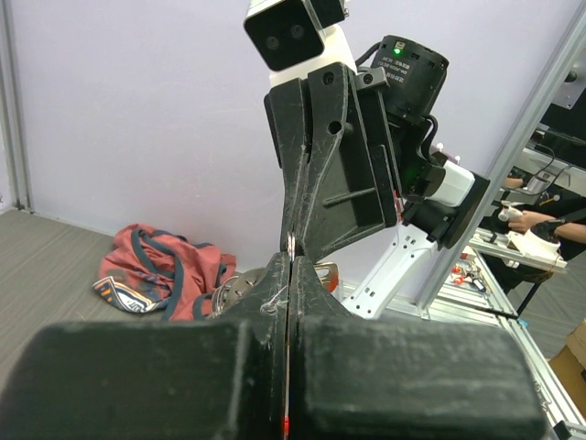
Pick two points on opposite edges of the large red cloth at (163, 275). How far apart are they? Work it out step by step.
True size ≈ 16.0 cm
Edge pixels: (154, 309), (176, 235)
Size in pixels = √((176 - 154)² + (309 - 235)²) = 77 px
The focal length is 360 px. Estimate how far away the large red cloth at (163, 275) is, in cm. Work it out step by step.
Depth = focal length × true size / size in pixels = 360 × 16.0 / 77 = 74.8 cm
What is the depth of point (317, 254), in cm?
16.9
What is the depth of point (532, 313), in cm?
213.3
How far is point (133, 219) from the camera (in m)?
0.872
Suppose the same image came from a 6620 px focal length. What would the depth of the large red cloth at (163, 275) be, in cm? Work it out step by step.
Depth = focal length × true size / size in pixels = 6620 × 16.0 / 77 = 1375.6 cm
